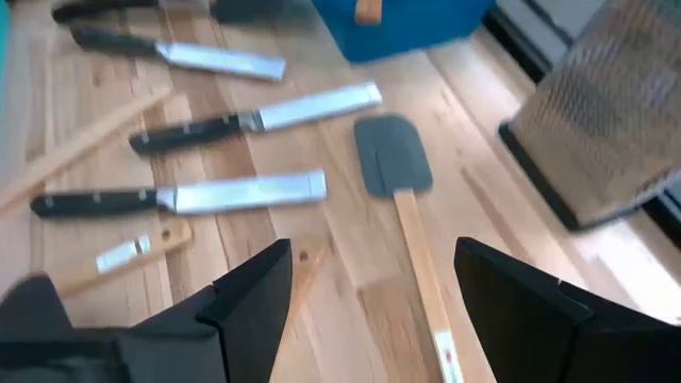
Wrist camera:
sideways offset of the knife near (338, 101) from fingertips: 0.020 m left
the knife near (338, 101) up/down offset (gripper frame): 0.017 m up
the pale handle near (145, 249) side relative to gripper (left/right): left
side offset from the fingertips to the spatula near (394, 160): 0.032 m right
remaining TCP advance to the spatula near (394, 160): 0.213 m
